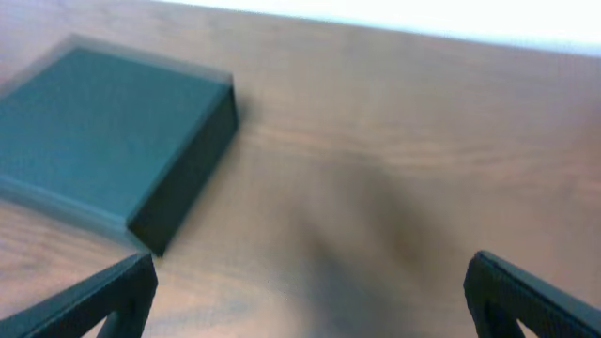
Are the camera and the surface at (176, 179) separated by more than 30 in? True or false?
false
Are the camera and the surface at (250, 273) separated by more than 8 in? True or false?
true
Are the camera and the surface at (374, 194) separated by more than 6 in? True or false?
true
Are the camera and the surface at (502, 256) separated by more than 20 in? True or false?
false
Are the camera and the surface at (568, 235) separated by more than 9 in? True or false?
true
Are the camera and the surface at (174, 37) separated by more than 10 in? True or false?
true
